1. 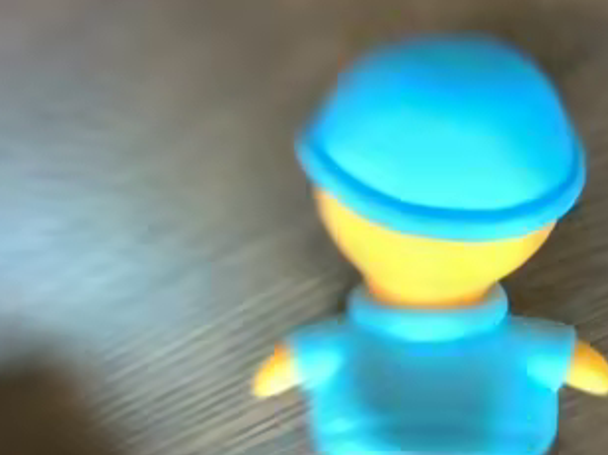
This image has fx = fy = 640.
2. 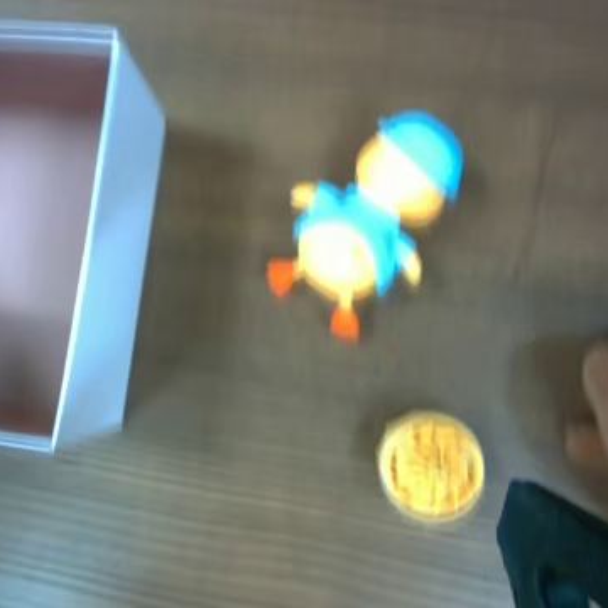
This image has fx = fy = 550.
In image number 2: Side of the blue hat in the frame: right.
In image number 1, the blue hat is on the right.
